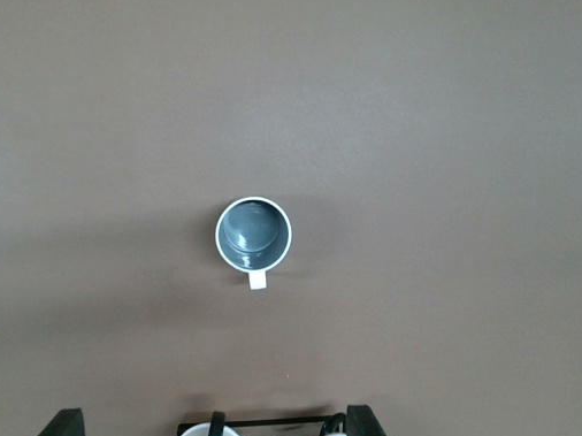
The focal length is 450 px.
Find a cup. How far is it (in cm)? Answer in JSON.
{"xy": [254, 227], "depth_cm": 57.0}
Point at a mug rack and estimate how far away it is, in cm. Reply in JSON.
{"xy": [318, 418], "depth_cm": 62.3}
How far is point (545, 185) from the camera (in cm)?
56.2
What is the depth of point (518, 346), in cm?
60.4
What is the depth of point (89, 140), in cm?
55.1
